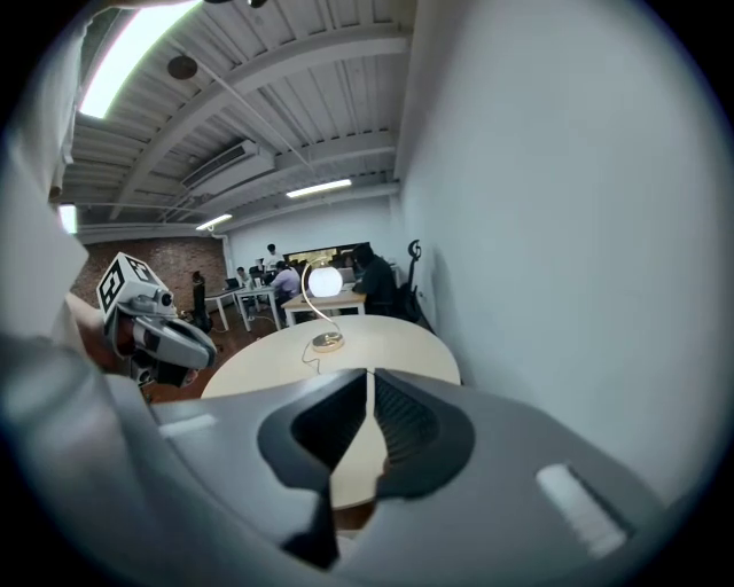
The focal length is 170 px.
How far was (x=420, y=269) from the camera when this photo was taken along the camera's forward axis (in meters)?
2.429

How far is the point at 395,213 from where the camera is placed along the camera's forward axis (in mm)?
3718

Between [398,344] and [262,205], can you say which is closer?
[398,344]

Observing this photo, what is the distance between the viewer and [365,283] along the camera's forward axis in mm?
1595

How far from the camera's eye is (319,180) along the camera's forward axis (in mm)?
3498

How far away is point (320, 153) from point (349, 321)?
2.633 m

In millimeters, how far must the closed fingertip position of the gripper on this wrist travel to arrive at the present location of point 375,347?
637

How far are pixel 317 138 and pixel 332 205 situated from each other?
6.386 feet

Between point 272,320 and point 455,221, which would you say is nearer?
point 455,221

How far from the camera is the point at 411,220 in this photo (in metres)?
2.619

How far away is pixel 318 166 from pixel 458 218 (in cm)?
308.0

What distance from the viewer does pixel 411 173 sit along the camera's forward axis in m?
2.129

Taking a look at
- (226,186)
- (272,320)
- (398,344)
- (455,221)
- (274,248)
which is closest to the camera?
(398,344)

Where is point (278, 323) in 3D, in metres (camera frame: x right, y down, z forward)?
(-1.532, 0.636, 2.687)

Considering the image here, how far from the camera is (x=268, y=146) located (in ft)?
6.466

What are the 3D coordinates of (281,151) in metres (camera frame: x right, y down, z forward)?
(-1.423, -2.190, 2.219)

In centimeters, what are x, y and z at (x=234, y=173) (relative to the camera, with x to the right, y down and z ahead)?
(-201.0, -168.5, 192.2)

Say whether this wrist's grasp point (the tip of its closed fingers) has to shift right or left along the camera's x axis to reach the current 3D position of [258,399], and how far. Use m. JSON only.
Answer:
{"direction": "left", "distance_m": 0.042}

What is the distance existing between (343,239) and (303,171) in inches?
70.42

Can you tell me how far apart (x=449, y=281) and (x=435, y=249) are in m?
0.424

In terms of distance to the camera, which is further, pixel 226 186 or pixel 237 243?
pixel 237 243

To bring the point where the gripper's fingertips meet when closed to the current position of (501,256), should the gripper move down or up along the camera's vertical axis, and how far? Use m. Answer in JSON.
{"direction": "up", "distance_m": 0.186}

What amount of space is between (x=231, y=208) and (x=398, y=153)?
4328mm

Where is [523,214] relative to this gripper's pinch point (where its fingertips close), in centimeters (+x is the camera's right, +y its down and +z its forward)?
(56.5, -31.1, 36.9)

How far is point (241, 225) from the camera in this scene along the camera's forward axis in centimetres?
384.9

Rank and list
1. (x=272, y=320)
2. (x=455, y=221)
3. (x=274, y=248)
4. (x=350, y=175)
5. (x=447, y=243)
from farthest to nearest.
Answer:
1. (x=274, y=248)
2. (x=350, y=175)
3. (x=272, y=320)
4. (x=447, y=243)
5. (x=455, y=221)

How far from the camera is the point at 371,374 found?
54.1cm
